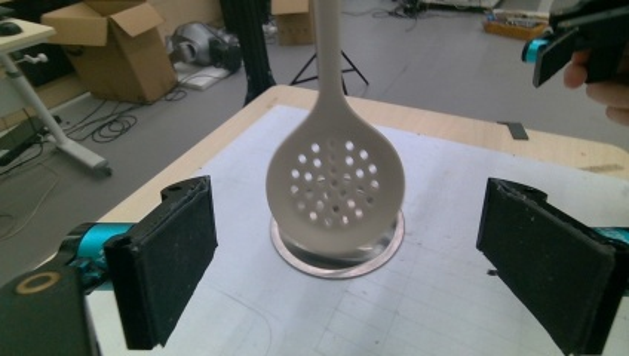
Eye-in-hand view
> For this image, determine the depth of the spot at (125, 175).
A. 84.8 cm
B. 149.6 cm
B.
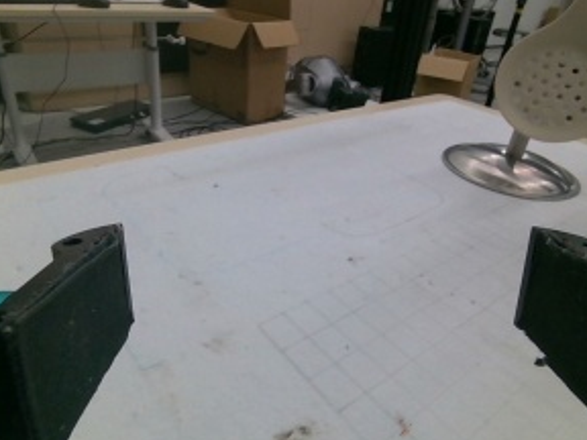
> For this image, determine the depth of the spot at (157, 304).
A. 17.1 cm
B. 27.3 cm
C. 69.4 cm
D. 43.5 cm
B.
